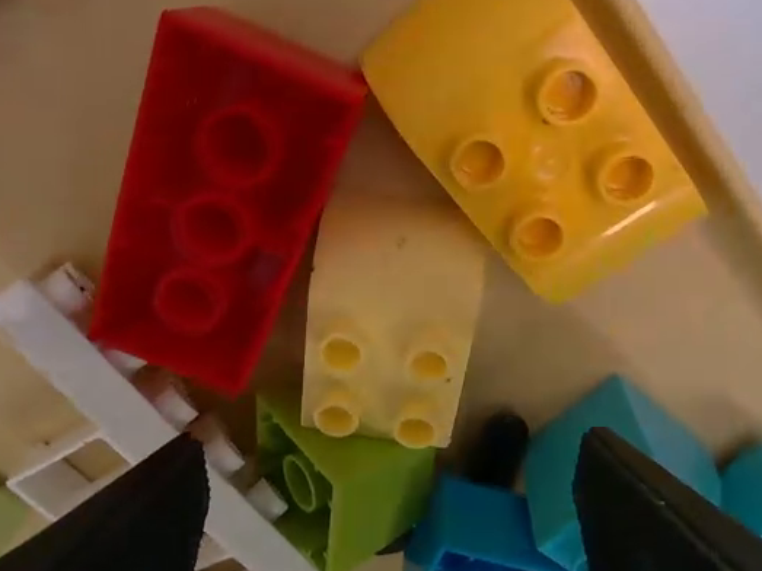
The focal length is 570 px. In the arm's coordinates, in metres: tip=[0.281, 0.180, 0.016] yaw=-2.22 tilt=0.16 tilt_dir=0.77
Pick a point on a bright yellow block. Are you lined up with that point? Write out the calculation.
Bright yellow block: pixel (509, 63)
Spot straight below the gripper: (409, 384)
Offset right in the image ~ 0.015 m
Offset up in the image ~ 0.061 m
Image right, in the arm's axes = (cos(yaw), sin(yaw)) = (cos(-2.22), sin(-2.22)) = (-0.605, -0.797)
Image up, in the arm's axes = (-sin(yaw), cos(yaw)) = (0.797, -0.605)
Move = offset right * image right + offset up * image up = 0.015 * (-0.605, -0.797) + 0.061 * (0.797, -0.605) = (0.040, -0.049) m
Target = tip + move = (0.281, 0.180) + (0.040, -0.049) = (0.321, 0.131) m
Distance to move = sqrt(0.040**2 + (-0.049)**2) = 0.063 m
Lined up (within 0.02 m)? 0.063 >= 0.02, so no
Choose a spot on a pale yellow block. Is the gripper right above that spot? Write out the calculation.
Pale yellow block: pixel (394, 268)
Spot straight below the gripper: (409, 384)
Offset right in the image ~ -0.004 m
Offset up in the image ~ 0.023 m
Image right, in the arm's axes = (cos(yaw), sin(yaw)) = (cos(-2.22), sin(-2.22)) = (-0.605, -0.797)
Image up, in the arm's axes = (-sin(yaw), cos(yaw)) = (0.797, -0.605)
Move = offset right * image right + offset up * image up = -0.004 * (-0.605, -0.797) + 0.023 * (0.797, -0.605) = (0.021, -0.011) m
Target = tip + move = (0.281, 0.180) + (0.021, -0.011) = (0.302, 0.169) m
Distance to move = sqrt(0.021**2 + (-0.011)**2) = 0.024 m
Lined up (within 0.02 m)? 0.024 >= 0.02, so no
